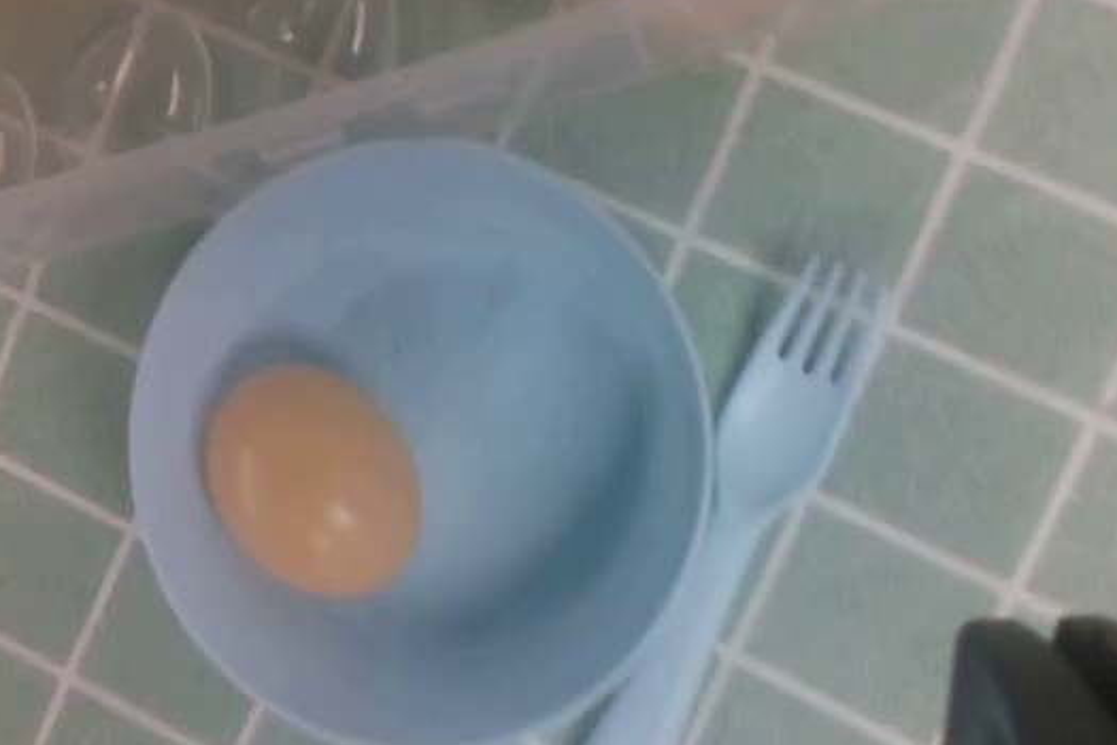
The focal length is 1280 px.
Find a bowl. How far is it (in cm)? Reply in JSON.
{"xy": [543, 328], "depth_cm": 29.6}
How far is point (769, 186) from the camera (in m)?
0.29
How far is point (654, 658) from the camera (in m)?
0.29
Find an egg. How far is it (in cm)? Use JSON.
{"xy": [313, 477], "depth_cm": 26.9}
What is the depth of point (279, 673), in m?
0.27
